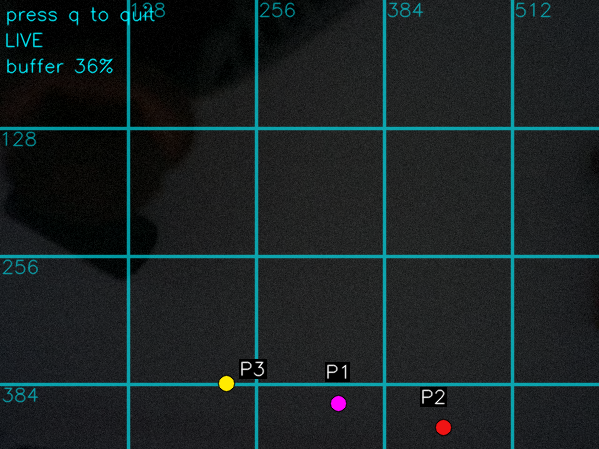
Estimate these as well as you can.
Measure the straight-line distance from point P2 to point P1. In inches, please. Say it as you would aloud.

Two inches

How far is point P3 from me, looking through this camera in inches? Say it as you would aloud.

Nine inches

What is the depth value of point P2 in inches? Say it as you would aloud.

Eight inches

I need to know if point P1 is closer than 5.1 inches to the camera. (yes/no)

No

